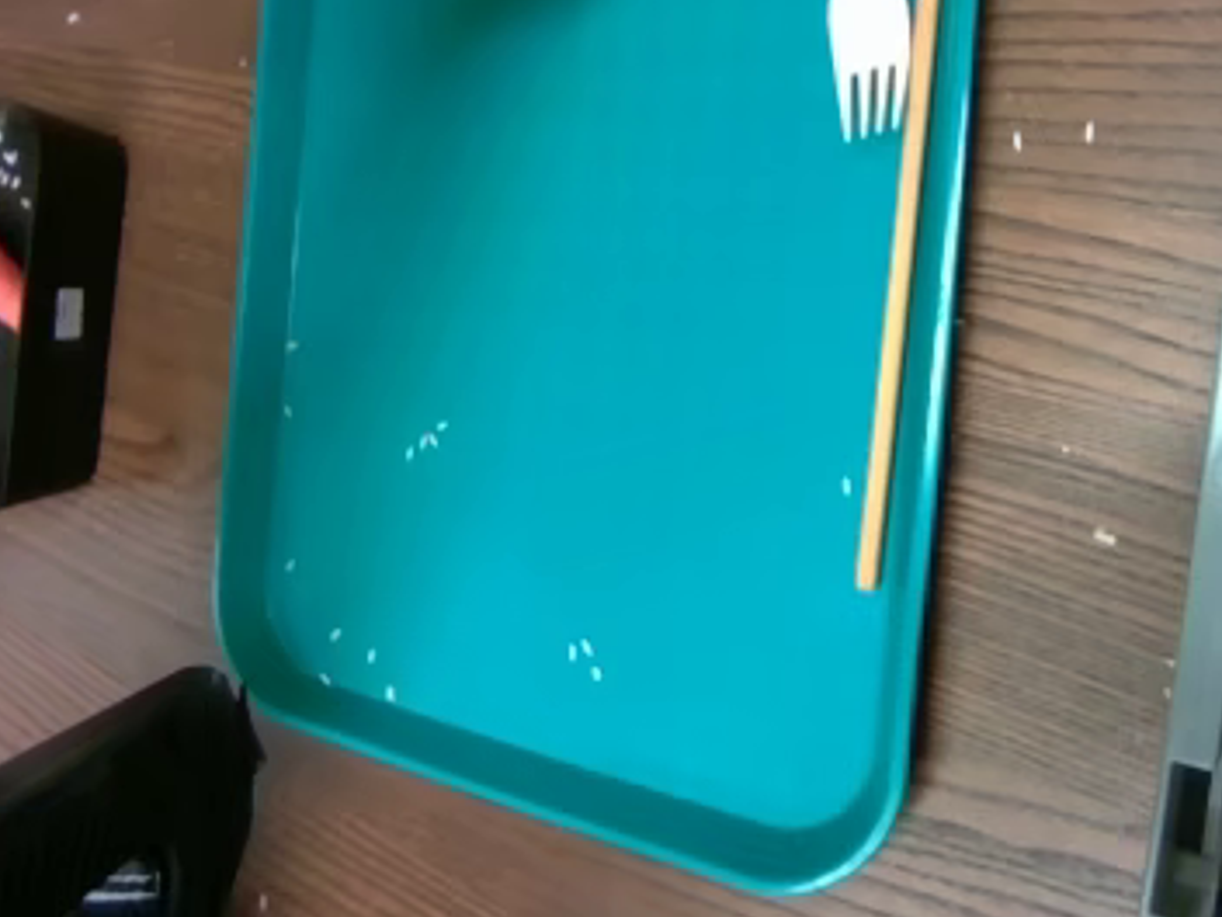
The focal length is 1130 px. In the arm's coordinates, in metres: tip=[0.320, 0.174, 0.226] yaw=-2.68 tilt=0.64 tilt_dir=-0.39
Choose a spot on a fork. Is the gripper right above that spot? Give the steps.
Fork: at (880, 32)
Spot straight below the gripper: (1161, 482)
Gap right in the image ≈ -0.078 m
Gap up in the image ≈ 0.130 m
Image right, in the arm's axes = (cos(yaw), sin(yaw)) = (cos(-2.68), sin(-2.68)) = (-0.895, -0.445)
Image up, in the arm's axes = (-sin(yaw), cos(yaw)) = (0.445, -0.895)
Move = gap right · image right + gap up · image up = -0.078 · (-0.895, -0.445) + 0.130 · (0.445, -0.895) = (0.128, -0.082) m
Target = tip + move = (0.320, 0.174) + (0.128, -0.082) = (0.448, 0.092) m
Length of the move = √(0.128² + (-0.082)²) = 0.152 m
Lined up (within 0.02 m)? 0.152 ≥ 0.02, so no
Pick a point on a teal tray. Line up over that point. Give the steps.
Teal tray: at (571, 217)
Spot straight below the gripper: (1161, 482)
Gap right in the image ≈ -0.198 m
Gap up in the image ≈ 0.083 m
Image right, in the arm's axes = (cos(yaw), sin(yaw)) = (cos(-2.68), sin(-2.68)) = (-0.895, -0.445)
Image up, in the arm's axes = (-sin(yaw), cos(yaw)) = (0.445, -0.895)
Move = gap right · image right + gap up · image up = -0.198 · (-0.895, -0.445) + 0.083 · (0.445, -0.895) = (0.214, 0.014) m
Target = tip + move = (0.320, 0.174) + (0.214, 0.014) = (0.534, 0.188) m
Length of the move = √(0.214² + 0.014²) = 0.214 m
Already lined up (within 0.02 m)? 0.214 ≥ 0.02, so no
